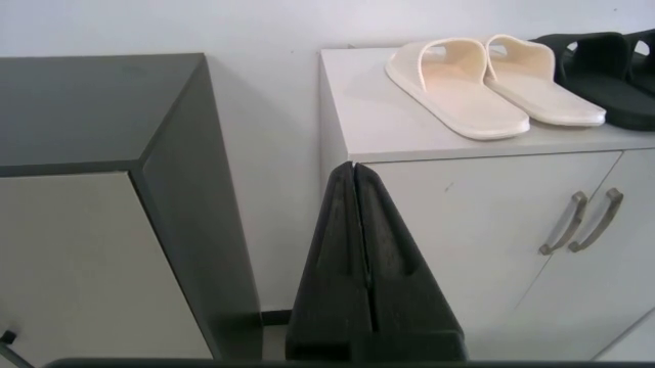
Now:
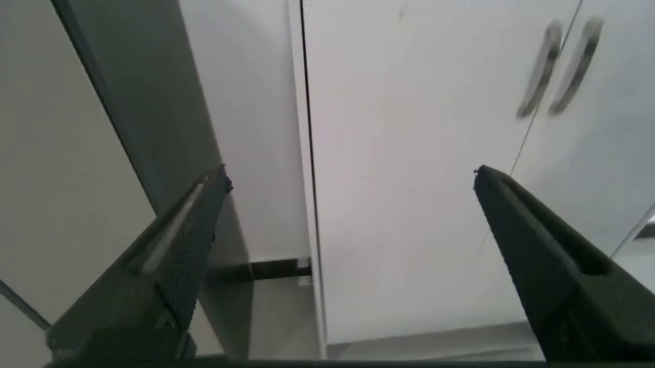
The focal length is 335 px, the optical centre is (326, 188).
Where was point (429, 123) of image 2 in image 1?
[457, 258]
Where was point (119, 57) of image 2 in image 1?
[175, 197]
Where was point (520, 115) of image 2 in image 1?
[541, 253]
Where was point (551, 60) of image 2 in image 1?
[577, 214]
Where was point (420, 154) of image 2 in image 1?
[445, 279]
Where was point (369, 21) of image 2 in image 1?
[416, 192]
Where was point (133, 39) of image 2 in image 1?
[184, 166]
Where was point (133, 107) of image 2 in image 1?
[183, 238]
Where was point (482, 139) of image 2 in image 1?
[504, 268]
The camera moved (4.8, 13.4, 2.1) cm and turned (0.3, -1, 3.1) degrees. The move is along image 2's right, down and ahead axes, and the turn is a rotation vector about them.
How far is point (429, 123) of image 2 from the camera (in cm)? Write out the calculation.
In image 1: (457, 258)
Lens distortion: small
Corrected for the turn = (457, 258) rotated by (-0.3, 1, -3.1) degrees = (468, 253)
Disparity in y = 253 − 123 = 130 px
Pixels from centre = 253 − 188 = 65 px
Depth = (focal length × move down − pixels from centre × move ahead) / disparity = (335 × 13.4 − 65 × 2.1) / 130 = (4489 − 136.5) / 130 = 4352.5 / 130 = 33.5 cm
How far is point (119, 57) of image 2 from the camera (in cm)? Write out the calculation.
In image 1: (175, 197)
Lens distortion: small
Corrected for the turn = (175, 197) rotated by (-0.3, 1, -3.1) degrees = (183, 207)
Disparity in y = 207 − 57 = 150 px
Pixels from centre = 207 − 188 = 19 px
Depth = (focal length × move down − pixels from centre × move ahead) / disparity = (335 × 13.4 − 19 × 2.1) / 150 = (4489 − 39.9) / 150 = 4449.1 / 150 = 29.7 cm
